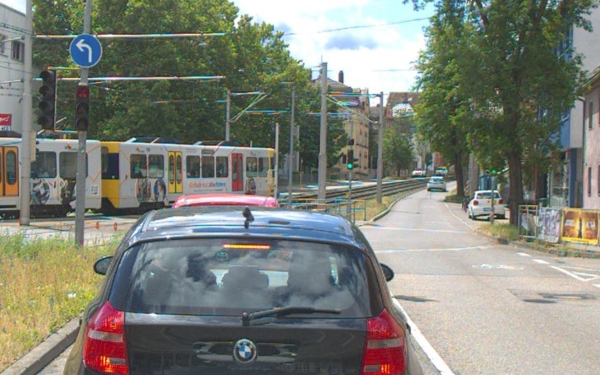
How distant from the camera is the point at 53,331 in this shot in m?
10.1

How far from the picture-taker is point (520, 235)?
3366 cm

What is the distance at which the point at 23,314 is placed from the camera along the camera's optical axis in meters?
10.8

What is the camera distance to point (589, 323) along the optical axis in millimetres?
13113

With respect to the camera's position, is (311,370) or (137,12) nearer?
(311,370)

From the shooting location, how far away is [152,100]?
70.5 metres

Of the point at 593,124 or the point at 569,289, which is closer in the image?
the point at 569,289

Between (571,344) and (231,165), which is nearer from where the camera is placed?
(571,344)

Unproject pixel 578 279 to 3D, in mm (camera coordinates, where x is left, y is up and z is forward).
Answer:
(-5112, -1623, 19985)

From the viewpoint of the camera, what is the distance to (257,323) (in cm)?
440

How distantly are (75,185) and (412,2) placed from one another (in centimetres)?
1758

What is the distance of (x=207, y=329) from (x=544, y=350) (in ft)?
23.6

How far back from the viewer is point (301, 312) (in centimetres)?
443

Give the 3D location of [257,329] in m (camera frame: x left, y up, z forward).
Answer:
(0.18, -0.55, 4.31)

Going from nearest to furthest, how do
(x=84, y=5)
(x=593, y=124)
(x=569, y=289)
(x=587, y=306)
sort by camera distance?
(x=587, y=306) < (x=569, y=289) < (x=593, y=124) < (x=84, y=5)

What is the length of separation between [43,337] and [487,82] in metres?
32.1

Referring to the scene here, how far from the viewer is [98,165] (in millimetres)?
48010

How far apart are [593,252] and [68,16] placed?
54.8 meters

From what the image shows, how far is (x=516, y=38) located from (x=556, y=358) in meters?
28.0

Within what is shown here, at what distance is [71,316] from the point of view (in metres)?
11.3

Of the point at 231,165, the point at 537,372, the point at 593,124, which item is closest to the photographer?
the point at 537,372

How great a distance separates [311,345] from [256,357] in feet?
0.78

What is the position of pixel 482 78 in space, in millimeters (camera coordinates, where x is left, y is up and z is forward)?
(-6629, 3809, 39305)
